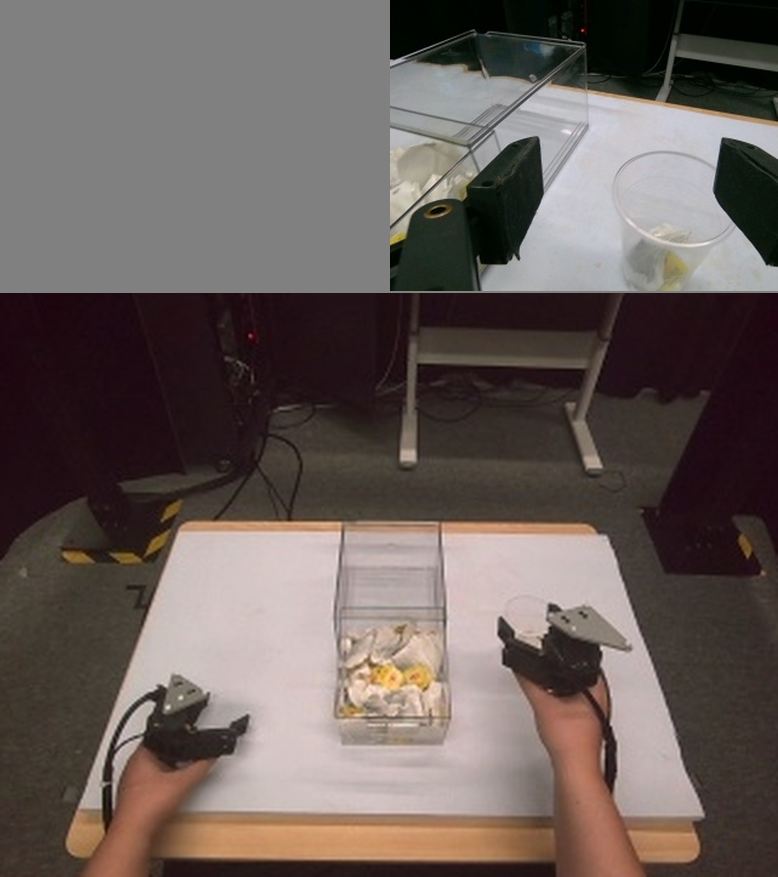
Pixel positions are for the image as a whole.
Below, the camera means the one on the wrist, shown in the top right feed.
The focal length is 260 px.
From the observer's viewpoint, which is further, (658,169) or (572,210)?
(572,210)

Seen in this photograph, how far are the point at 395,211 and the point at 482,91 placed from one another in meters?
0.23

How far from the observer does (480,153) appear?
0.557 feet

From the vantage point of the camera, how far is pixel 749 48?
1.45 m

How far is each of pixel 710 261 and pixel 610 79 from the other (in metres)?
1.86

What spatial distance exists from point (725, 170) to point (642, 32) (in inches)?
60.26

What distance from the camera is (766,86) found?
175.4cm

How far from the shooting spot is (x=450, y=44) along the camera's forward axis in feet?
1.01

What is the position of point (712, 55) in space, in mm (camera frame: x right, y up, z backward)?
(802, 561, -1565)

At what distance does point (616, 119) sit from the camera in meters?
0.37

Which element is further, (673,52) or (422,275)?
(673,52)

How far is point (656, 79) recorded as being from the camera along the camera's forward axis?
6.385ft

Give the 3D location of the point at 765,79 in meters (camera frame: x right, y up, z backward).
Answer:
(1.274, 0.465, -1.737)

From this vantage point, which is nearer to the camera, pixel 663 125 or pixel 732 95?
pixel 663 125

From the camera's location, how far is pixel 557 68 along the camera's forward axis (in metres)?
0.24

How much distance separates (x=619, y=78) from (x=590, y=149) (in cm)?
174.8

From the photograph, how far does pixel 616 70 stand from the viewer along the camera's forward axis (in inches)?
76.76
